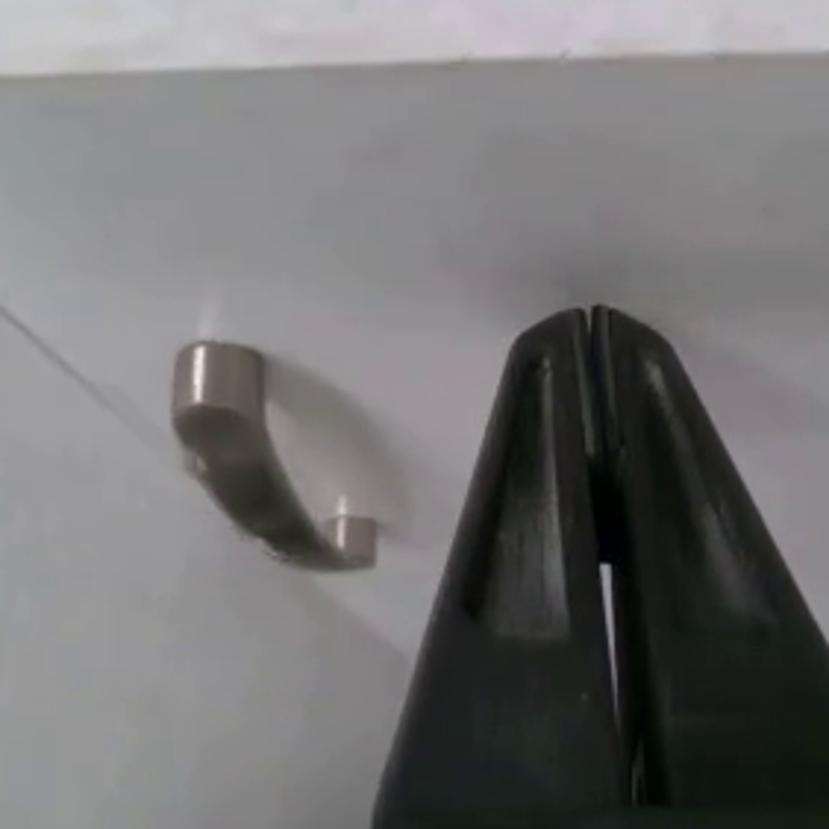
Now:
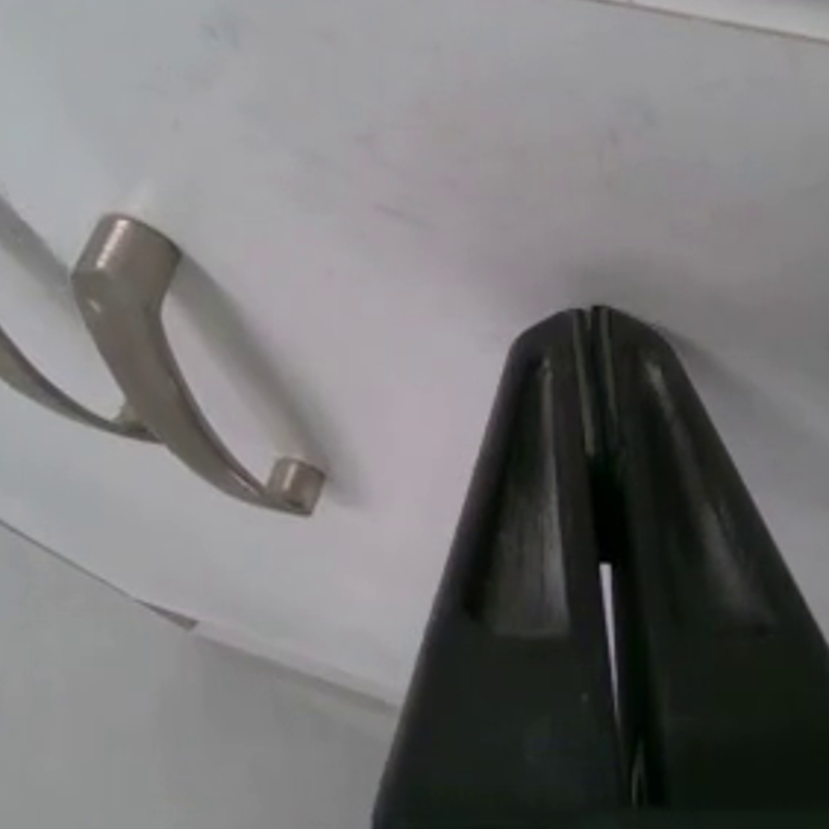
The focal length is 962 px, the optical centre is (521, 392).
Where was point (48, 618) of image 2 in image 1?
[86, 486]
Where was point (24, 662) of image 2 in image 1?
[62, 525]
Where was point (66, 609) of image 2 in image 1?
[103, 478]
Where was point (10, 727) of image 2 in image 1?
[47, 584]
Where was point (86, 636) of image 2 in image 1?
[122, 504]
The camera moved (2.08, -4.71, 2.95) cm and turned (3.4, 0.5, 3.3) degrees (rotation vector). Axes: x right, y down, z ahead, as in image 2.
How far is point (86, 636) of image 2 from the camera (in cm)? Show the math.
Same point in image 1: (122, 504)
Lens distortion: small
Without the rotation = (122, 504) rotated by (-3.4, -0.5, -3.3) degrees = (117, 586)
Disparity in y = 586 - 636 = -50 px
Pixels from centre = 586 - 392 = 194 px
Depth = (focal length · move down - pixels from centre · move ahead) / disparity = (962 · (-4.71) - 194 · 2.95) / (-50) = (-4531.02 - 572.3) / (-50) = -5103.32 / (-50) = 102.1 cm
